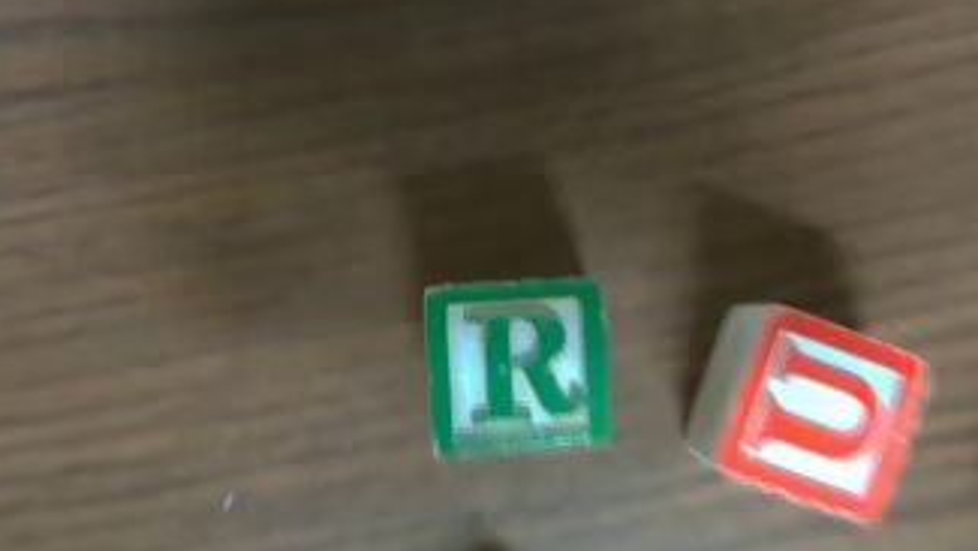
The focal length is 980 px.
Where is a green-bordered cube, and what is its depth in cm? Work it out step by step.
Location: (516, 332)
Edge pixels: (431, 373), (605, 362)
Size in the image = sqrt((605 - 431)^2 + (373 - 362)^2) = 174 px
Real size ≈ 2.9 cm
Distance = focal length * real size / size in the image = 980 * 2.9 / 174 = 16.3 cm
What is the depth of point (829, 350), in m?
0.17
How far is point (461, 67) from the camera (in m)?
0.19
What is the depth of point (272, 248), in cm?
19.0
